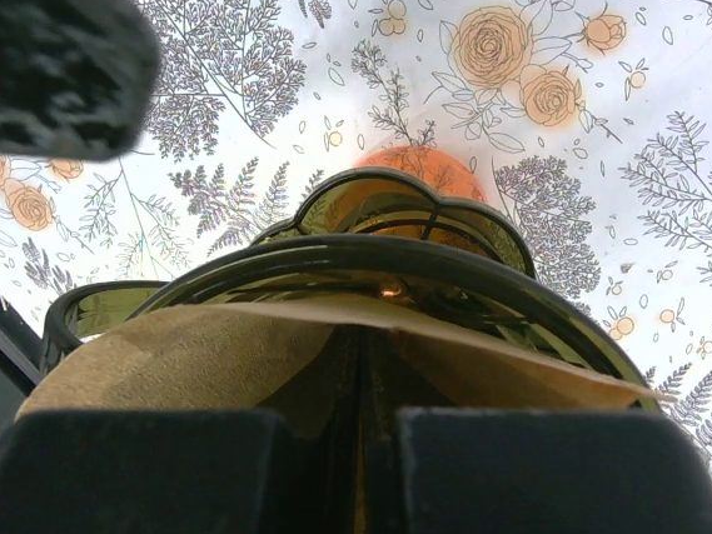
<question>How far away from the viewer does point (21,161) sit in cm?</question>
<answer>29.1 cm</answer>
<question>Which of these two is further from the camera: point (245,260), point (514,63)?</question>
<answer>Point (514,63)</answer>
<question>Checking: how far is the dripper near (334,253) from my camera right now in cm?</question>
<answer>7.9 cm</answer>
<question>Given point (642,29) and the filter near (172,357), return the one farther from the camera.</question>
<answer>Point (642,29)</answer>
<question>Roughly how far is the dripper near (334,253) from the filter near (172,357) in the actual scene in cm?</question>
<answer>3.2 cm</answer>
